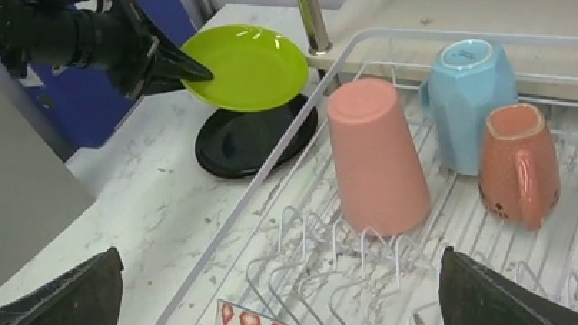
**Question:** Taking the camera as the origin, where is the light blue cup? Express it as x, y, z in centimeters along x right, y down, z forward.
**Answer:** (15.9, -9.5, 48.0)

